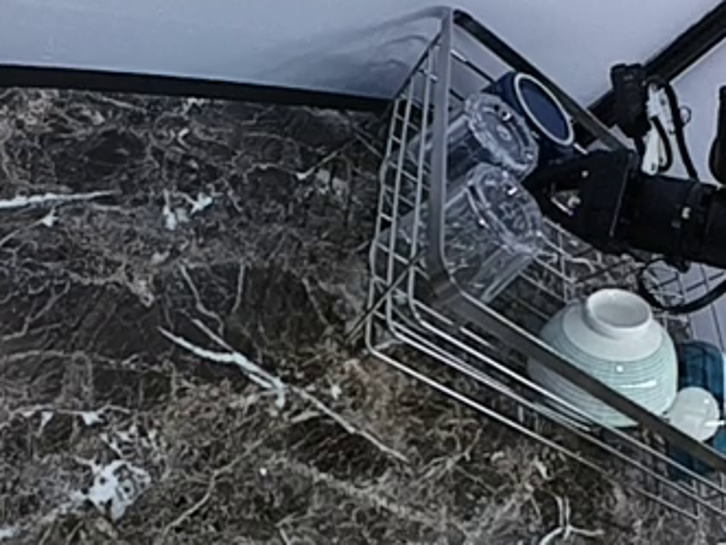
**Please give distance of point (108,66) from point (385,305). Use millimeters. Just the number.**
252

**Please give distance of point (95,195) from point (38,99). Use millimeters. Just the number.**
74

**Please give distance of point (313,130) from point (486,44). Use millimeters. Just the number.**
169

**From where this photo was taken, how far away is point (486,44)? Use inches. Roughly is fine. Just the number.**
24

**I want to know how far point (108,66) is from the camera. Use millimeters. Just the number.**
484

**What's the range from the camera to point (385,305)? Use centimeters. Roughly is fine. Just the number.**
51

